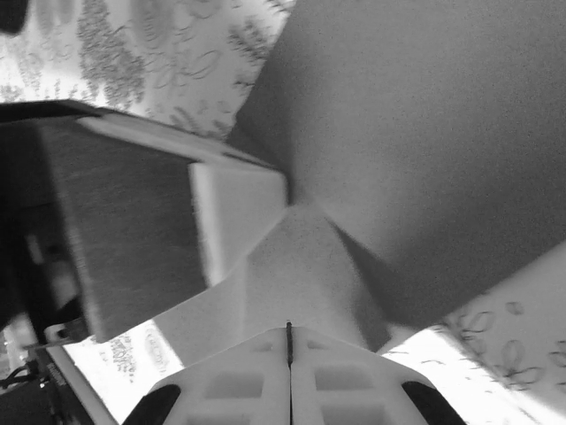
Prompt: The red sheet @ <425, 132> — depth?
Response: 8.9 cm or so.

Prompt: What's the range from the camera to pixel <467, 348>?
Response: Roughly 9.1 cm from the viewpoint.

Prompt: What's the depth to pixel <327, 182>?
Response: Around 11.0 cm.

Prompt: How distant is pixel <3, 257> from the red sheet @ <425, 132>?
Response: Close to 11.3 cm.

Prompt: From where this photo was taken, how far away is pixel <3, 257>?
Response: 8.8 cm from the camera.

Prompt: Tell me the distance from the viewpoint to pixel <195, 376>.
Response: It's roughly 6.5 cm from the lens.

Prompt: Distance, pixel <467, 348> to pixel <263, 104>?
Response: ~9.9 cm

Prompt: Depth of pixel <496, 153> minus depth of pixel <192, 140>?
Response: Just about -3.8 cm.

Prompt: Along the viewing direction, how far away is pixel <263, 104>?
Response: I'd estimate 12.3 cm.

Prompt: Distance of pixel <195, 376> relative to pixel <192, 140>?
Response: roughly 7.7 cm

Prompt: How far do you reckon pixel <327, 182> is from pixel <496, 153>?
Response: Just about 4.7 cm.

